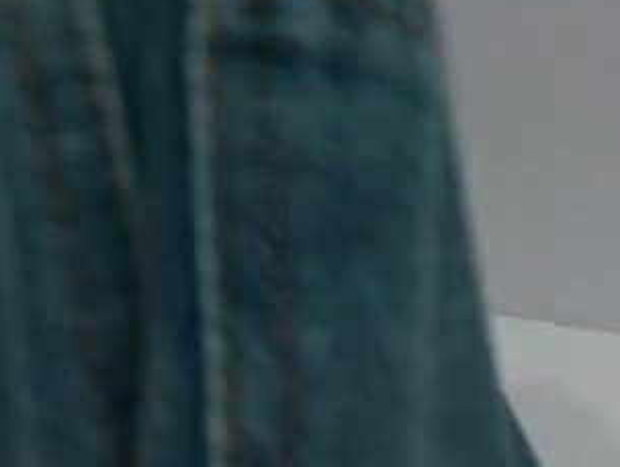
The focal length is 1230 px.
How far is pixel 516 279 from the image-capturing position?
16.91 inches

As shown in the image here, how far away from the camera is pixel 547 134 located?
394 mm

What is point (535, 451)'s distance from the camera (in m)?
0.363

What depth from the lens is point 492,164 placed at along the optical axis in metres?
0.411

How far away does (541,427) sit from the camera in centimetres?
37.4

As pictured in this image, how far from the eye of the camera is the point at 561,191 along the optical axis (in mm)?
401

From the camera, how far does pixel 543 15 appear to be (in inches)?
14.73

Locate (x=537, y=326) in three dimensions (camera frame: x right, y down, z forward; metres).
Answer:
(0.079, 0.032, 0.433)

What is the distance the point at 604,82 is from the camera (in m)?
0.374

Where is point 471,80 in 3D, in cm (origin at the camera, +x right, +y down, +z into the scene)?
(5.2, -4.9, 39.9)

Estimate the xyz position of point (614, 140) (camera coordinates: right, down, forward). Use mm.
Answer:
(94, -29, 381)

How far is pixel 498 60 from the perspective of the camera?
1.280 feet
